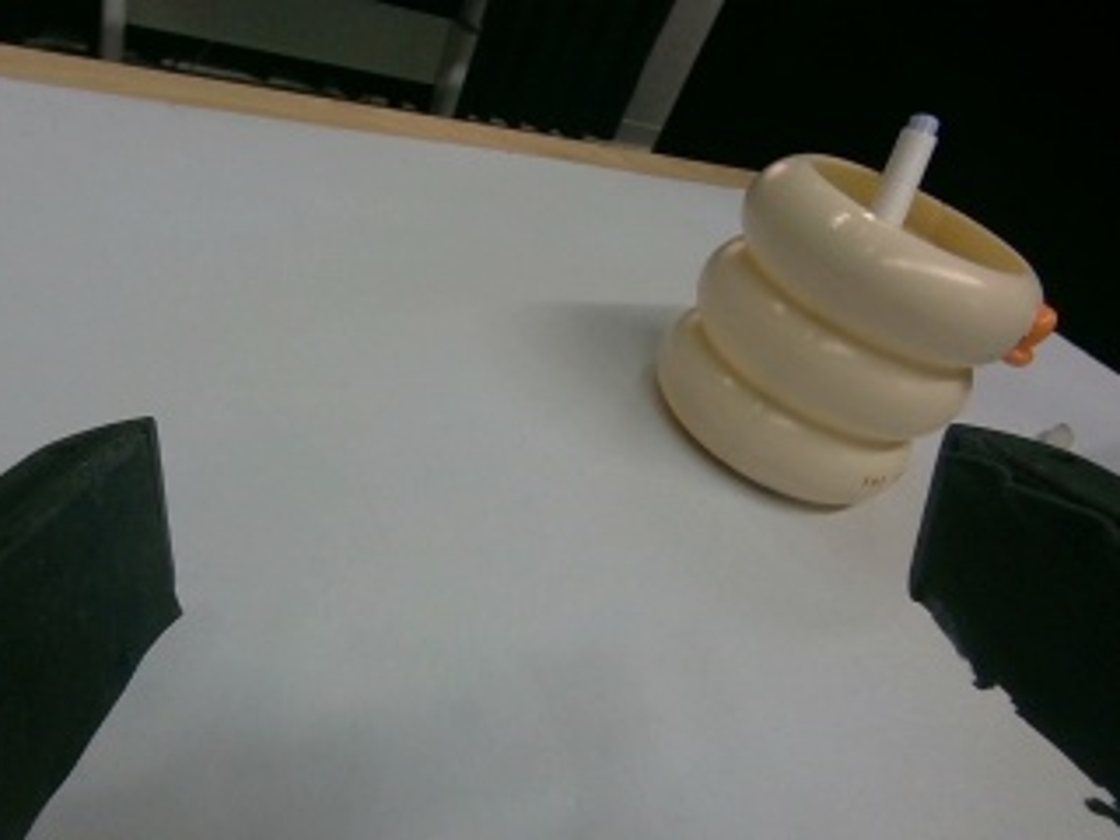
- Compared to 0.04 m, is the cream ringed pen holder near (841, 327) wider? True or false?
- True
